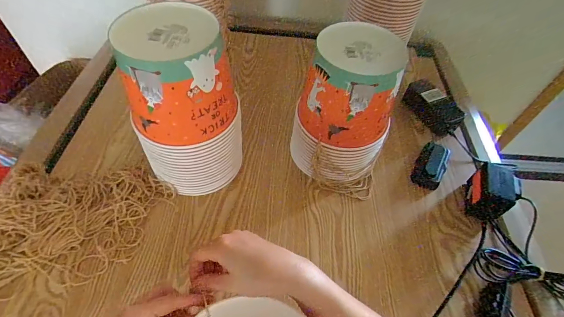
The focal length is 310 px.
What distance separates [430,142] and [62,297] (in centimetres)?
69.3

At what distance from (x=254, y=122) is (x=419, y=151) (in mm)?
344

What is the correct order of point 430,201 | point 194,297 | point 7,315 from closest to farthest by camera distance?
1. point 194,297
2. point 7,315
3. point 430,201

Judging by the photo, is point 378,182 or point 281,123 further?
point 281,123

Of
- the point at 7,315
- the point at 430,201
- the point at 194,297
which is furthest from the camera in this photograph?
the point at 430,201

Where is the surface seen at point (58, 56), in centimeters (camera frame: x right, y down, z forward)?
(-79.5, -36.4, 109.2)

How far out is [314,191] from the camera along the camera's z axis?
561 mm

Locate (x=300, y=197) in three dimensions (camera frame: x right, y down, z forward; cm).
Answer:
(3.3, 7.0, 55.2)

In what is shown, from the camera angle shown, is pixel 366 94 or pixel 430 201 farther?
pixel 430 201

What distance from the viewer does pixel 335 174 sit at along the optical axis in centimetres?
52.8

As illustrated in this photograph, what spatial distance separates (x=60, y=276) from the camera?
0.440 meters

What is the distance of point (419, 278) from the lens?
475 millimetres

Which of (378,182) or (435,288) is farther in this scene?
(378,182)

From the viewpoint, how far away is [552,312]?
461 millimetres

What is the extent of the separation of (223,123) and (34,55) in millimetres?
1043

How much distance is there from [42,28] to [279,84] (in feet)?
2.953

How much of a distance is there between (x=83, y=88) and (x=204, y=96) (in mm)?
426

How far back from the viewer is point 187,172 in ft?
1.549

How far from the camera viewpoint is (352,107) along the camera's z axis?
0.435 m

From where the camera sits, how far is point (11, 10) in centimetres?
97.8

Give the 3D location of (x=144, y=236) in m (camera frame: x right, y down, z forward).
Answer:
(-0.218, 0.123, 0.485)

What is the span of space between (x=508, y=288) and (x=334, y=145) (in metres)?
0.333

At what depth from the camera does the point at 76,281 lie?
17.20 inches
